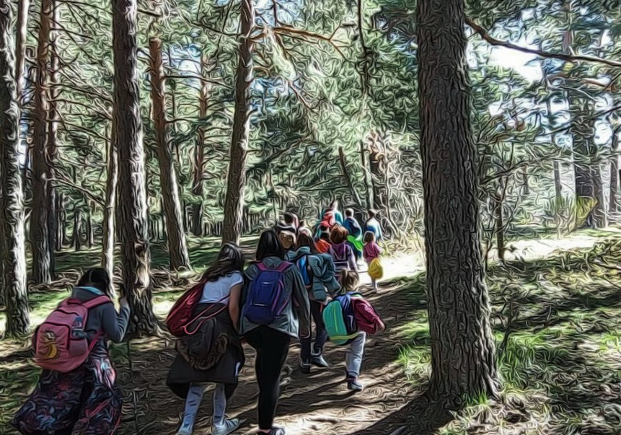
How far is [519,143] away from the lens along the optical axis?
6.68 m

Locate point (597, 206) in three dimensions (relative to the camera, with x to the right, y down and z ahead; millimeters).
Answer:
(4486, -169, 7720)

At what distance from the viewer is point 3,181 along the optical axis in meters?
8.29

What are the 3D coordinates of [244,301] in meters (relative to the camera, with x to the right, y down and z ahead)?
(-0.57, 0.73, 4.24)

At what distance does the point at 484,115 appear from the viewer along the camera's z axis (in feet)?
28.0

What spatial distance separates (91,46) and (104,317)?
41.8 ft

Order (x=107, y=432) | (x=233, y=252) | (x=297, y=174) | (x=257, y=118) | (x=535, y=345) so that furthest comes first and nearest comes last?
(x=297, y=174), (x=257, y=118), (x=535, y=345), (x=233, y=252), (x=107, y=432)

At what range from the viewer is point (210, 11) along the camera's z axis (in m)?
11.7

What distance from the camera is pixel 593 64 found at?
7.14m

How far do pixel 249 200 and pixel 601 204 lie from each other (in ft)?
68.3

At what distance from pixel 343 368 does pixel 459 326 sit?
7.28ft

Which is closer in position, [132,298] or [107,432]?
[107,432]

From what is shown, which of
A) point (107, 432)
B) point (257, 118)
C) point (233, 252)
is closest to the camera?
point (107, 432)

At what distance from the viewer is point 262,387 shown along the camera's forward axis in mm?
4320

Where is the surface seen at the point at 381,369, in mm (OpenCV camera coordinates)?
(923, 1969, 6371)

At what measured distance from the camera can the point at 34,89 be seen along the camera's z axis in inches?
437

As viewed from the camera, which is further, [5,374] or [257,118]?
[257,118]

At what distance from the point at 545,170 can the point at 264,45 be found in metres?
7.32

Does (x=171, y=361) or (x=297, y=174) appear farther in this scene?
(x=297, y=174)

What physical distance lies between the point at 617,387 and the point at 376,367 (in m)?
2.69

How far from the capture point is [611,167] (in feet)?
31.3

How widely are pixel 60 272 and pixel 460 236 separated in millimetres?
15231

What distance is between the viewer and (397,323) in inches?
323
